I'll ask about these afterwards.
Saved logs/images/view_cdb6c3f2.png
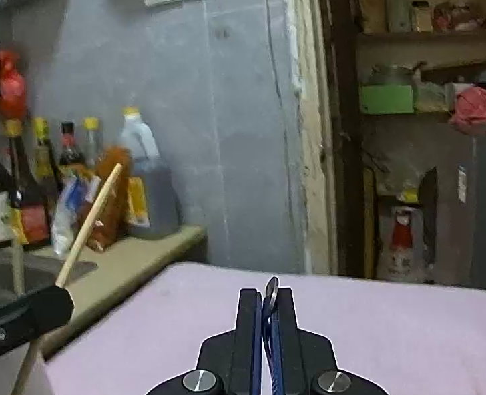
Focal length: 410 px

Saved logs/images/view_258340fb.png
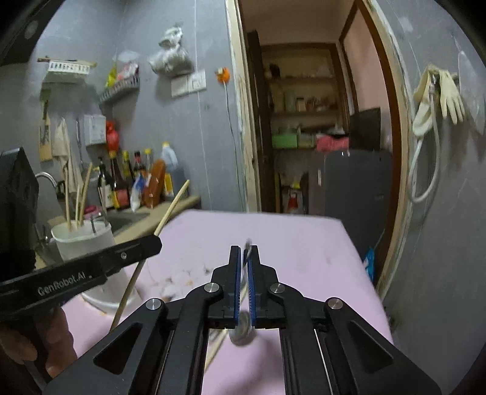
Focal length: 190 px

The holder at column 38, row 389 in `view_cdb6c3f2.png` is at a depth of 8.5 in.
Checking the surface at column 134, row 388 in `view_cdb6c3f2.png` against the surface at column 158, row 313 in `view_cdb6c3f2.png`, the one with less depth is the surface at column 134, row 388 in `view_cdb6c3f2.png`.
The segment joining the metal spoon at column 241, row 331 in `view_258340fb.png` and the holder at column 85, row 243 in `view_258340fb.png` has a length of 8.3 in.
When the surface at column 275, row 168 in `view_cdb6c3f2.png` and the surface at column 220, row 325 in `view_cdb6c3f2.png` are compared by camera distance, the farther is the surface at column 275, row 168 in `view_cdb6c3f2.png`.
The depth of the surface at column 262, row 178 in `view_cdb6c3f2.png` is 30.7 in.
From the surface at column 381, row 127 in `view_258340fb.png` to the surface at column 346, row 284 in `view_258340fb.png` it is 45.8 in.
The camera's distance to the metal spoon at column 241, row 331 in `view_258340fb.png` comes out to 6.6 in.
